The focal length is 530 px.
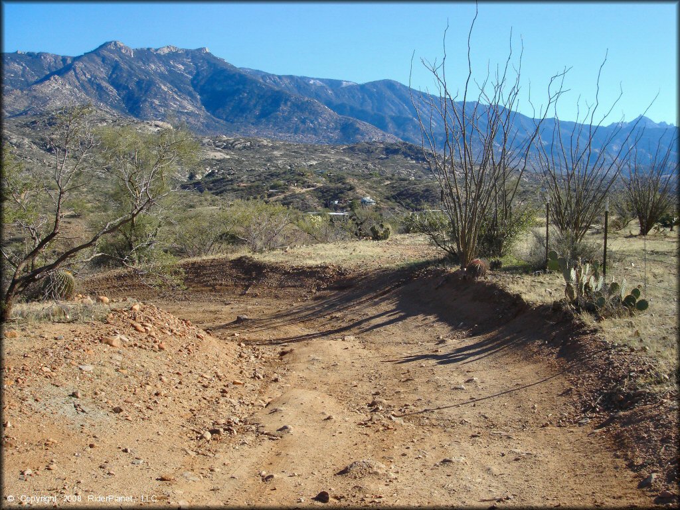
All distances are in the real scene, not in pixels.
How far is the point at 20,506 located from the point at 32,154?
35.7 ft

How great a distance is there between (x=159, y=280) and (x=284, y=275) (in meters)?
6.21

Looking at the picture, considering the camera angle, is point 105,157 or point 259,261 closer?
point 105,157

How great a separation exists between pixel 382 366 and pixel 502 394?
2.21m

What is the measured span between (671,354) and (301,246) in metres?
14.9

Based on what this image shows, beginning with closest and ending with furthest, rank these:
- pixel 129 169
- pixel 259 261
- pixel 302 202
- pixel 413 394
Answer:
pixel 413 394, pixel 129 169, pixel 259 261, pixel 302 202

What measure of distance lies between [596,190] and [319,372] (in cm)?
1042

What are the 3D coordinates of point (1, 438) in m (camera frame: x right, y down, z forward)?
(-3.00, 1.63, 4.73)

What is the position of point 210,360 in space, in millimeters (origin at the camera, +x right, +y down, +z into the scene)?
(-2010, 1640, 8266)

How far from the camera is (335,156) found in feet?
246

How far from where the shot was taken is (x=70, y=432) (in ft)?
16.9

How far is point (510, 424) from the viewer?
6.02 metres

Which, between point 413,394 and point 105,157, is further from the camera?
point 105,157

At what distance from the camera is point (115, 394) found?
6.12 meters

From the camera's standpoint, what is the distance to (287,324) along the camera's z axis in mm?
11984

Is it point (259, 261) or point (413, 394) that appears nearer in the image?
point (413, 394)

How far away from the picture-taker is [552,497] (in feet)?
14.2

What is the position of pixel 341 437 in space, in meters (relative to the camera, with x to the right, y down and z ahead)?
(0.02, 2.02, 5.90)

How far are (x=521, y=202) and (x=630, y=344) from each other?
10.0 meters

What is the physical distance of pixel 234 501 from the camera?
449 centimetres

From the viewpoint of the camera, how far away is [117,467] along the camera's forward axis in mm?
4785

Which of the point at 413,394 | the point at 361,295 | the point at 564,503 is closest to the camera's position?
the point at 564,503

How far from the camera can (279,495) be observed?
456cm
